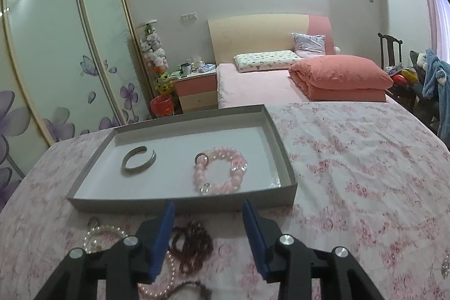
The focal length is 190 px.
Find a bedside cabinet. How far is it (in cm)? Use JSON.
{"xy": [196, 92], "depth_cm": 196.6}
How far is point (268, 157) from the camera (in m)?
0.275
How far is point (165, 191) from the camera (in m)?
0.261
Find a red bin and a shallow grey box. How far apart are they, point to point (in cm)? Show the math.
Red bin: at (163, 106), depth ≈ 196.8 cm
Shallow grey box: at (178, 201), depth ≈ 20.4 cm
Gap across the image ≈ 75.9 cm
Depth gap = 196.8 - 20.4 = 176.4 cm
Distance = √(gap across the image² + depth gap²) = √(75.9² + 176.4²) = 192.0 cm
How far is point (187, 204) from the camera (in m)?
0.207
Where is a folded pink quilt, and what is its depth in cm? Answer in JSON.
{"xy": [339, 79], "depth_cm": 88.8}
